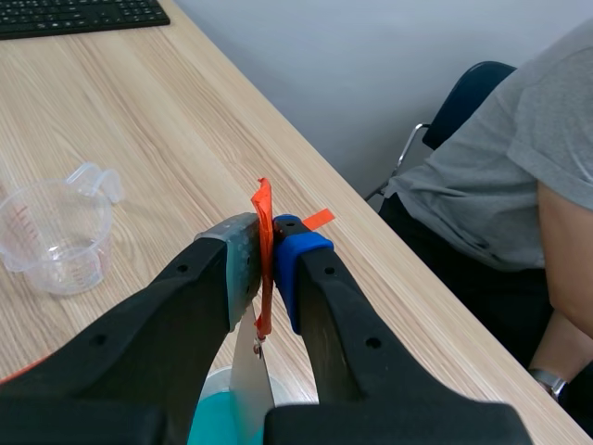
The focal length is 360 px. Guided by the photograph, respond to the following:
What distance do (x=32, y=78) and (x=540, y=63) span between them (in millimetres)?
733

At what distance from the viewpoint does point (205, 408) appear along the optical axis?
320 millimetres

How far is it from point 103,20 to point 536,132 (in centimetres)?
71.1

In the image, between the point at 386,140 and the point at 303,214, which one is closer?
the point at 303,214

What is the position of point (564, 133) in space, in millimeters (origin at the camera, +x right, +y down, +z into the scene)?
(338, -113, 461)

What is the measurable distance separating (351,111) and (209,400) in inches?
31.96

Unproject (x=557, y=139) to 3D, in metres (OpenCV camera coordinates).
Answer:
(0.336, -0.107, 0.470)

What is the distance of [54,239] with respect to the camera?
1.261 feet

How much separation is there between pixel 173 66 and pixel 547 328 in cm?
80.3

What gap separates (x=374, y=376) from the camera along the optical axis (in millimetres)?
59

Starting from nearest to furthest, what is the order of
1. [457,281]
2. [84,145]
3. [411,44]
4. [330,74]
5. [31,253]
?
[31,253] < [84,145] < [457,281] < [411,44] < [330,74]

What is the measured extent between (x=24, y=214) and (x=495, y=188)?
2.147 feet

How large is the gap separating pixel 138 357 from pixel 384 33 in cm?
87.8

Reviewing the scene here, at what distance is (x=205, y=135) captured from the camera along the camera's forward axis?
0.54 m

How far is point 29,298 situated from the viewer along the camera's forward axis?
35.5 cm

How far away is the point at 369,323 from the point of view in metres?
0.07

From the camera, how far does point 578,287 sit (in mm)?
493

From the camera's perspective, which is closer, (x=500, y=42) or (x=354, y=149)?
(x=500, y=42)

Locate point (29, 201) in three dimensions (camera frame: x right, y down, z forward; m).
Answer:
(-0.255, -0.018, 0.335)

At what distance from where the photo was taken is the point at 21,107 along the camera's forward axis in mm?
483

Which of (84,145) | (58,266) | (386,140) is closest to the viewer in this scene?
(58,266)

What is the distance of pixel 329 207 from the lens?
0.52 m

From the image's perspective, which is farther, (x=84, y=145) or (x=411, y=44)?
(x=411, y=44)
